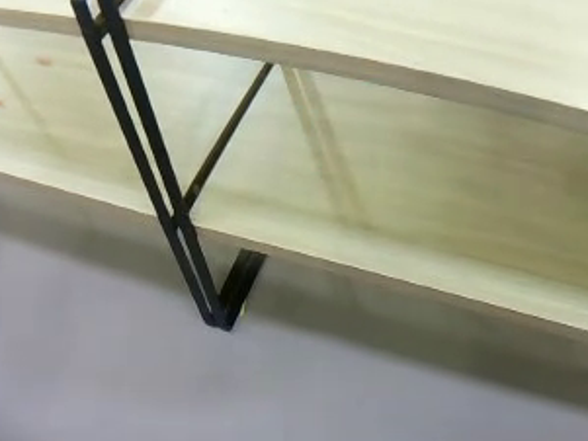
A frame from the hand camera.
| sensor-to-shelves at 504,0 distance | 13 inches |
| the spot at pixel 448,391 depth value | 22 inches |
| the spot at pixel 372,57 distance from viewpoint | 12 inches |
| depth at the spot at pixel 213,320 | 24 inches |
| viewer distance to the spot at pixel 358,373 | 23 inches |
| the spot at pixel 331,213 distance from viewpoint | 19 inches |
